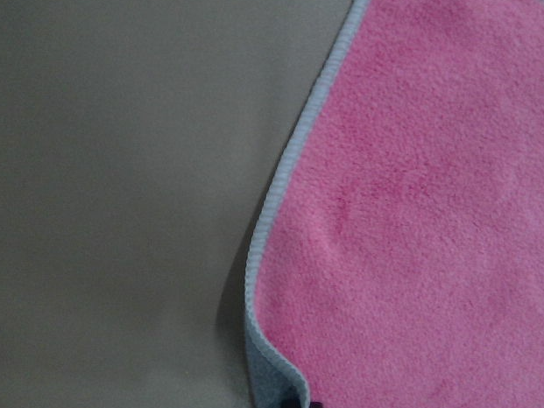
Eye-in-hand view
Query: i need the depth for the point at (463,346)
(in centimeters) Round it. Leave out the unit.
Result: 19
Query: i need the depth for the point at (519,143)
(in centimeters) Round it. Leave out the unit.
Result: 19
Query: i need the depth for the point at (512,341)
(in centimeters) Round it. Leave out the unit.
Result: 20
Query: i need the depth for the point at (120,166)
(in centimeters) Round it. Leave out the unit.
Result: 15
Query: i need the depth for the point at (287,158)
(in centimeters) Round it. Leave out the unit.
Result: 16
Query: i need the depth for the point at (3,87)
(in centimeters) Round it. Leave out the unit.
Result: 13
